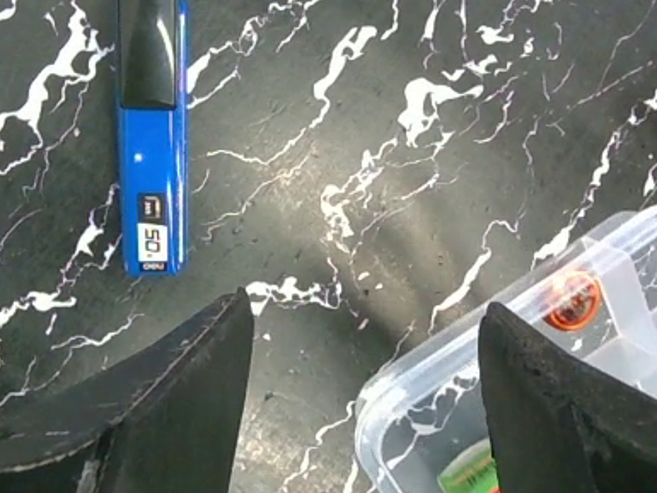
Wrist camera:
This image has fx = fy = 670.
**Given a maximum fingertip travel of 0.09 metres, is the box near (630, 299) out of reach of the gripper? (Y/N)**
Y

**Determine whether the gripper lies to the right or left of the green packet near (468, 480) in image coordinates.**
left

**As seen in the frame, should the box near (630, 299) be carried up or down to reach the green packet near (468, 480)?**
down

